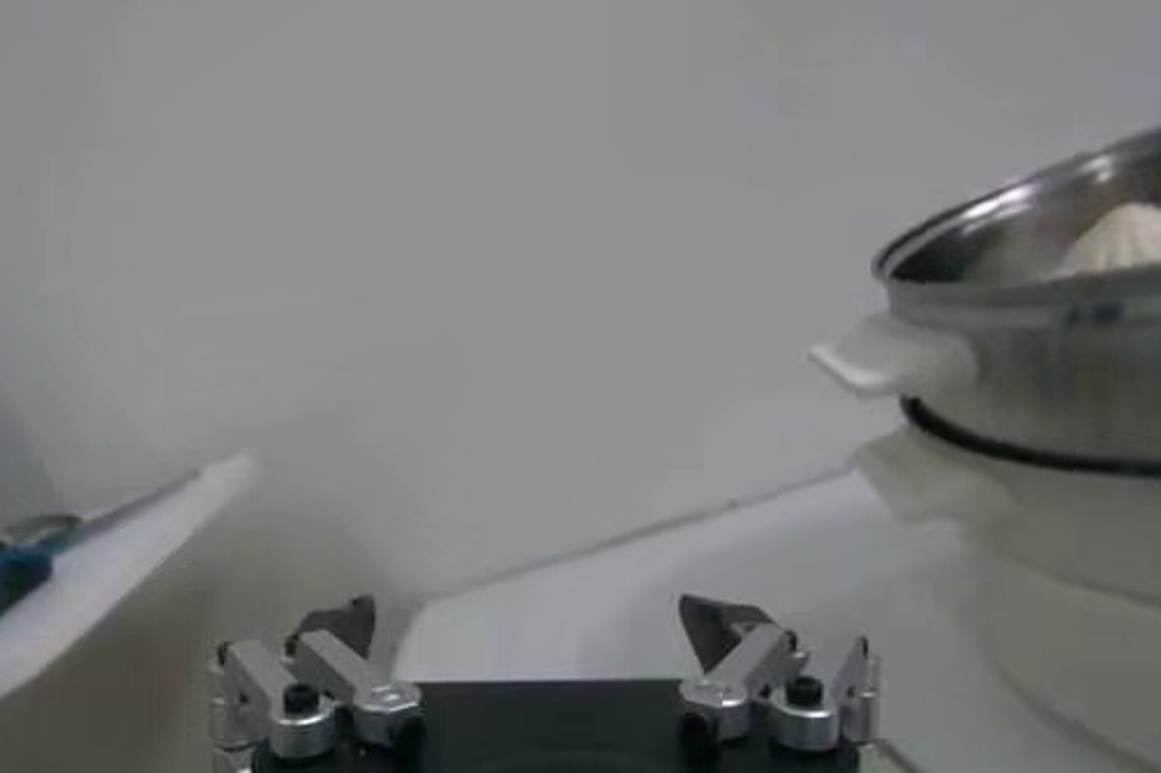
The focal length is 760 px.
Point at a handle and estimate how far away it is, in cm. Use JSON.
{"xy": [894, 358], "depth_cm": 31.5}
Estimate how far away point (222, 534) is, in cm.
74.3
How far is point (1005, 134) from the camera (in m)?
0.588
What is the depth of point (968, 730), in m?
0.367
